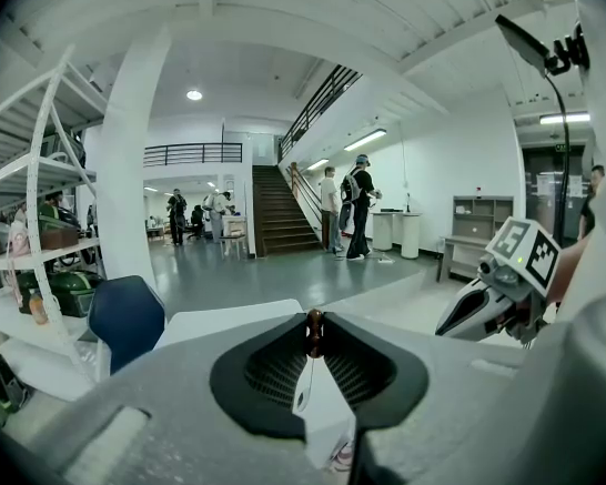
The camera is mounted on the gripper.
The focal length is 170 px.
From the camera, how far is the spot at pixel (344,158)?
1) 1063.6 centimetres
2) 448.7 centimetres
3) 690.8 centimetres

2

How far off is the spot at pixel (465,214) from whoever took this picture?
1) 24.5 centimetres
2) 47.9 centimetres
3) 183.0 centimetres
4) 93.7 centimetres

3

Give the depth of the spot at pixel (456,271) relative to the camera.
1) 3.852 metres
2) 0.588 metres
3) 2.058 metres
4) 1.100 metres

3

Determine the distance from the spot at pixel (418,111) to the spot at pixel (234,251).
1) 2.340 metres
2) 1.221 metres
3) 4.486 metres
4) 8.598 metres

3

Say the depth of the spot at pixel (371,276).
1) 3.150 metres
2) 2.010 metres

2

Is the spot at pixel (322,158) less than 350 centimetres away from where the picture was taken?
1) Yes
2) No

2

